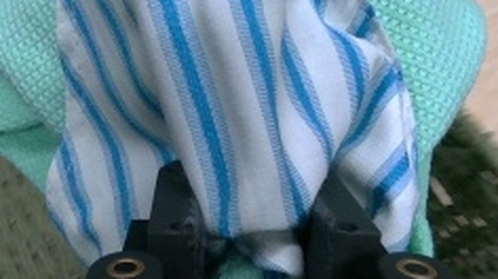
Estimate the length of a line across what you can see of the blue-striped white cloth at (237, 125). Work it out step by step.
True size ≈ 7.5 cm
Edges: (66, 125), (412, 125)
Apparent size = 412 - 66 = 346 px
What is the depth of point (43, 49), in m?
0.112
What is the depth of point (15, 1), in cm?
11.5
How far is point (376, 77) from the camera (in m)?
0.091
